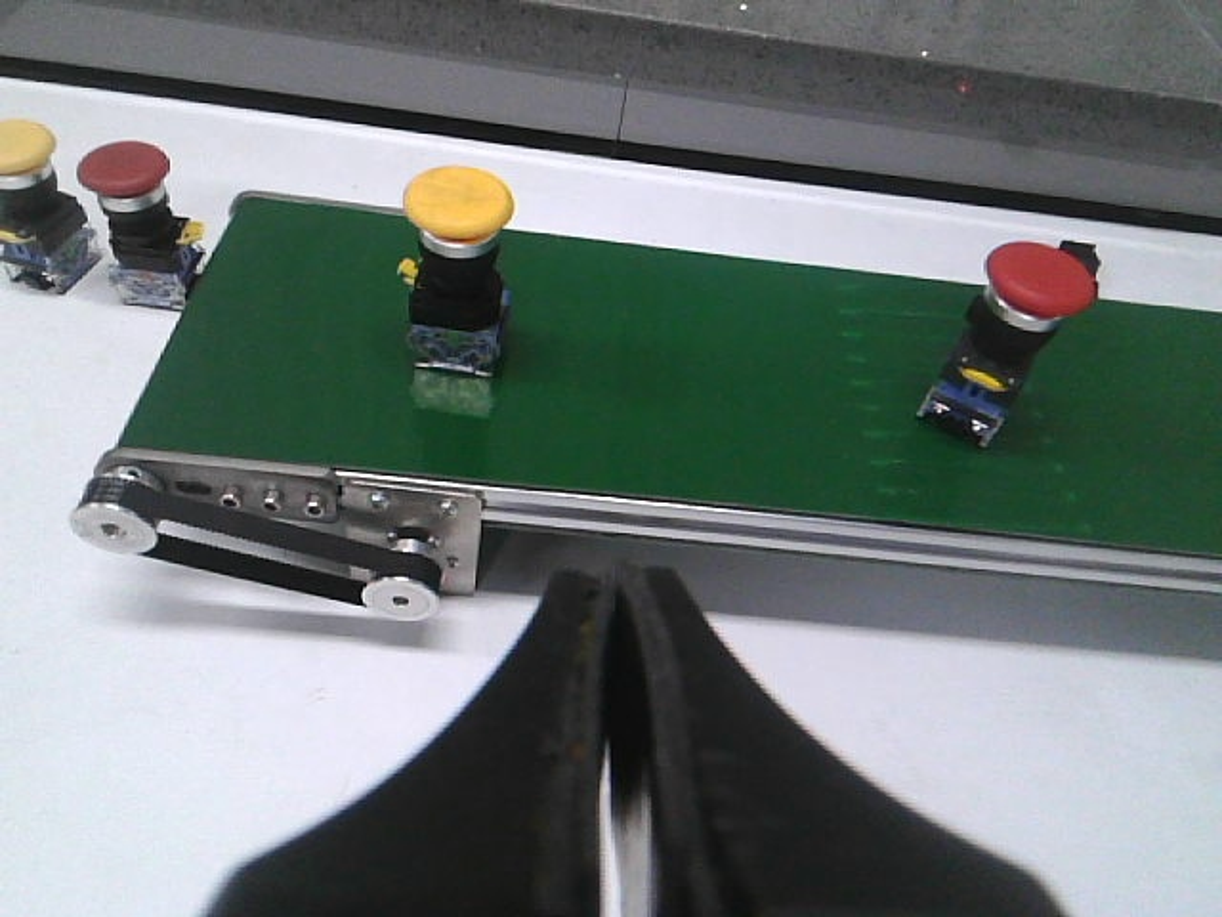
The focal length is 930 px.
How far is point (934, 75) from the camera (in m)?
0.550
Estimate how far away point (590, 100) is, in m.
0.582
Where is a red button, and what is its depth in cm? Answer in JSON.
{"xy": [1037, 277], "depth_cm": 32.6}
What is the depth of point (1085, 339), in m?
0.431
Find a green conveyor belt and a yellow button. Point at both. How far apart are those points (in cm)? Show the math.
Green conveyor belt: at (669, 373), depth ~ 38.2 cm
Yellow button: at (455, 201), depth ~ 31.9 cm
Gap across the image ~ 9.5 cm
Depth gap = 38.2 - 31.9 = 6.3 cm
Distance = sqrt(gap across the image**2 + depth gap**2) = sqrt(9.5**2 + 6.3**2) = 11.4 cm
